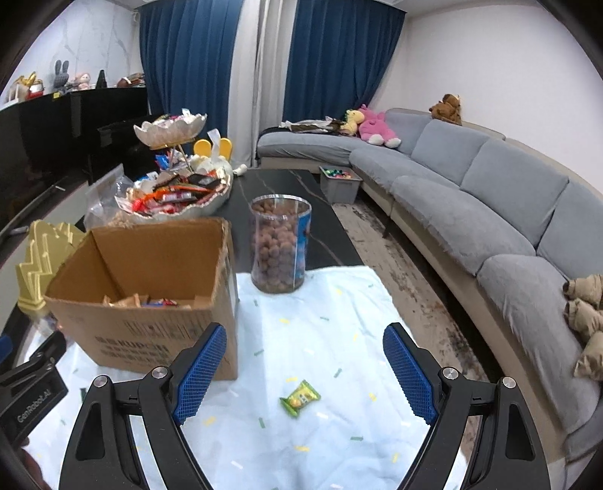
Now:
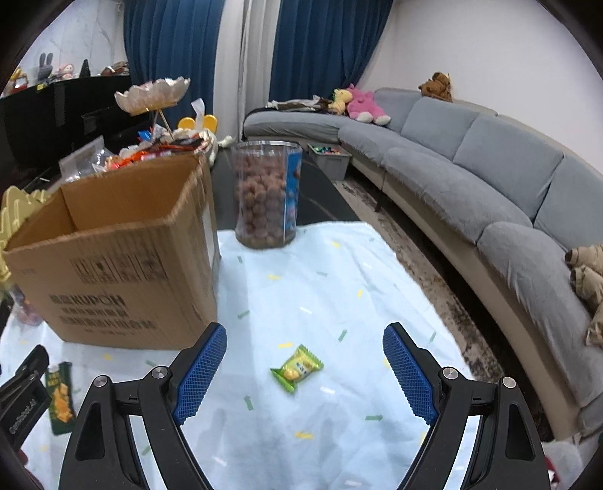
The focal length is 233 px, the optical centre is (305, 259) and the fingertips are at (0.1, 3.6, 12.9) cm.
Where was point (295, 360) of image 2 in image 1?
[299, 392]
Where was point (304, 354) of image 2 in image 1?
[306, 388]
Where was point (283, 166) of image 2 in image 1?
[295, 227]
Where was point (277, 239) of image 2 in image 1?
[288, 286]
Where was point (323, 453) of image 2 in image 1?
[315, 462]
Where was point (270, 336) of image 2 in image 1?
[280, 371]
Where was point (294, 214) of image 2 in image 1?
[303, 265]
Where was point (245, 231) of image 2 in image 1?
[260, 278]
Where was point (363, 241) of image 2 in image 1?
[363, 288]
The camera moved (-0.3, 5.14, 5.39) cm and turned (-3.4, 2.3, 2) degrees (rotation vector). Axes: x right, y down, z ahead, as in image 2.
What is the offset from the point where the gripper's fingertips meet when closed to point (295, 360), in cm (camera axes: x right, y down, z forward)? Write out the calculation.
In image 1: (299, 392)
Lens distortion: too large to triangulate
Depth by eye ≈ 20.0 cm
Right of the camera ≈ -0.9 cm
Down from the camera ≈ 9.3 cm
Offset = (right, down, depth) - fingertips = (-0.9, 9.3, 20.0) - (0.1, 3.6, 12.9) = (-1.0, 5.7, 7.1) cm
Between the fingers? no
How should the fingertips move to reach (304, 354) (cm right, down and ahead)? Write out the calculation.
In image 1: (306, 388)
Lens distortion: too large to triangulate
Depth by eye ≈ 20.8 cm
Right of the camera ≈ 0.0 cm
Down from the camera ≈ 9.0 cm
Offset = (right, down, depth) - fingertips = (0.0, 9.0, 20.8) - (0.1, 3.6, 12.9) = (-0.1, 5.4, 7.9) cm
Between the fingers? no
